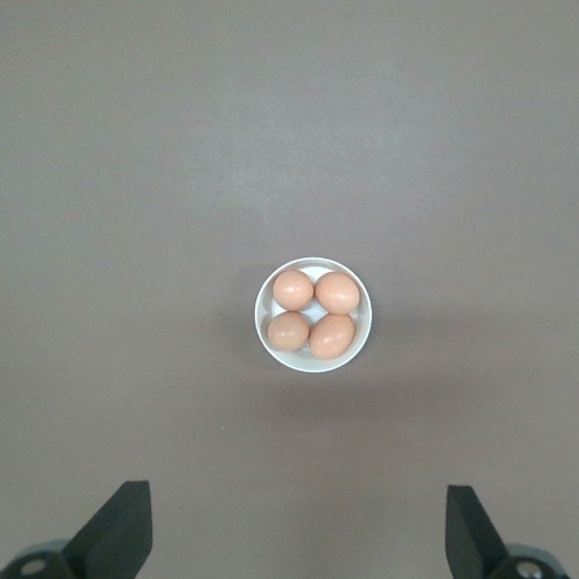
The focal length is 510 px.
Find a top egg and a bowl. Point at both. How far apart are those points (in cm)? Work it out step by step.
Top egg: at (337, 292), depth ≈ 50.8 cm
Bowl: at (302, 361), depth ≈ 53.1 cm
Gap in the image plane ≈ 8.0 cm
Depth gap = 53.1 - 50.8 = 2.3 cm
Distance = √(gap in the image plane² + depth gap²) = √(8.0² + 2.3²) = 8.3 cm
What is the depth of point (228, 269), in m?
0.550
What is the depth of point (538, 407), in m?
0.582
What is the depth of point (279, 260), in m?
0.549
